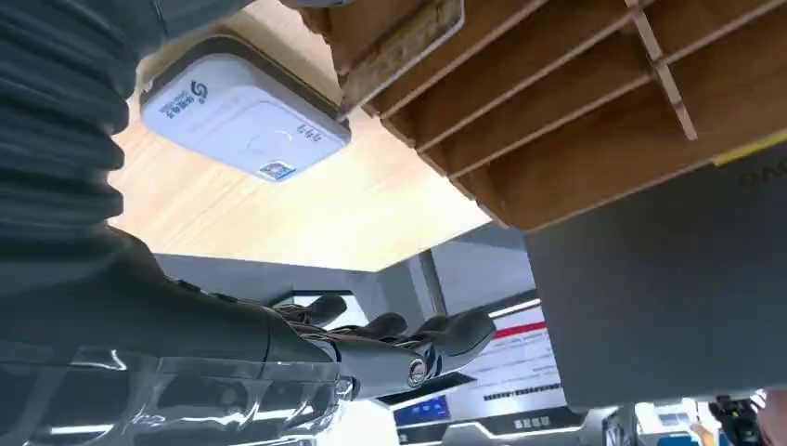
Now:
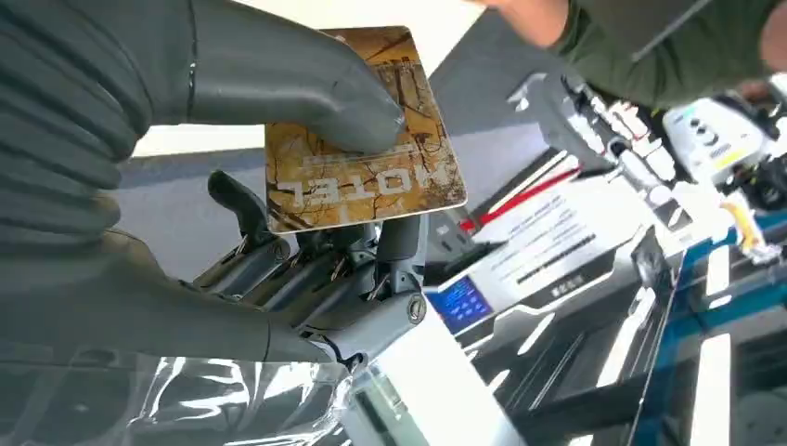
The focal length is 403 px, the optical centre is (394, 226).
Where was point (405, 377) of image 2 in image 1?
out of view
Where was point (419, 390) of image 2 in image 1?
out of view
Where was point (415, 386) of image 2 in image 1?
out of view
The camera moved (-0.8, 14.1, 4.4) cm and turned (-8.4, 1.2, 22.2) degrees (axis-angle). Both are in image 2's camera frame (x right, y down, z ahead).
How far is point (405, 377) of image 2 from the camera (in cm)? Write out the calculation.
Same point in image 1: out of view, so can't triangulate
Depth ≈ 340.2 cm
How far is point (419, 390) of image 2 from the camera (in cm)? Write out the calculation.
Same point in image 1: out of view, so can't triangulate
Depth ≈ 340.1 cm
